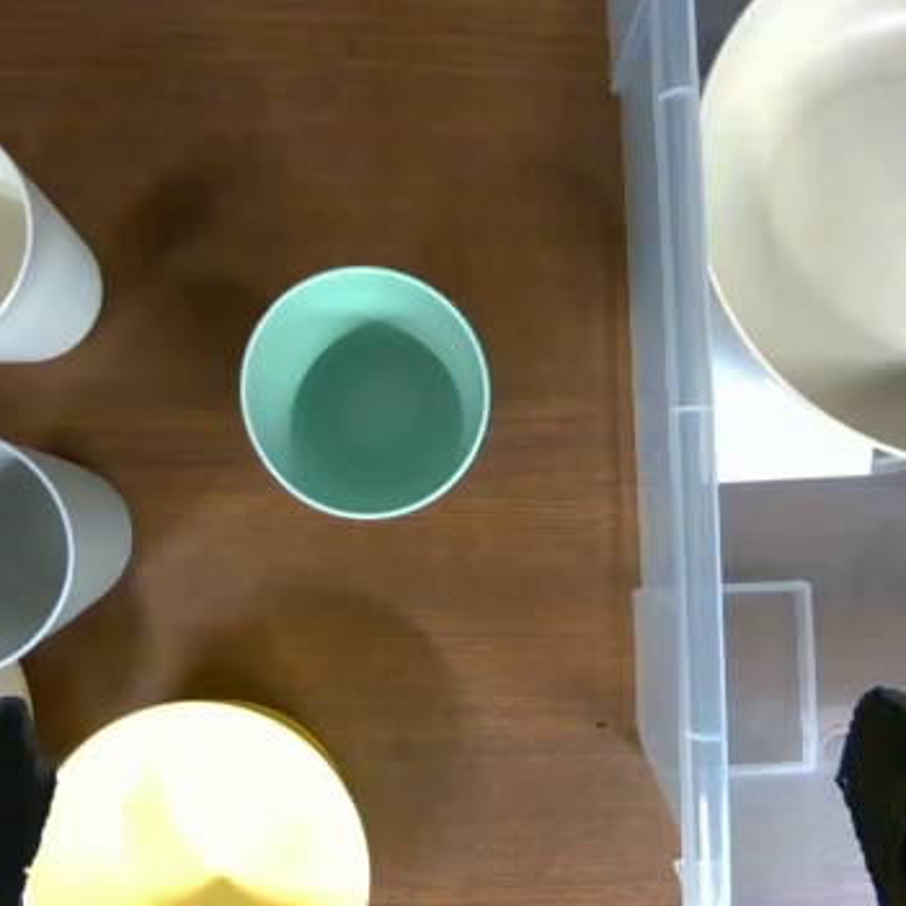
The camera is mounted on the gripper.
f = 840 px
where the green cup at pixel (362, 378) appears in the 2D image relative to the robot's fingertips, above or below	above
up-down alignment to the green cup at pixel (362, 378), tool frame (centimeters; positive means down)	5.2
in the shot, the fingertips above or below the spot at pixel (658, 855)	above
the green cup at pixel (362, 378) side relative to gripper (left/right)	left
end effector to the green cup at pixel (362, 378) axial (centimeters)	24.3
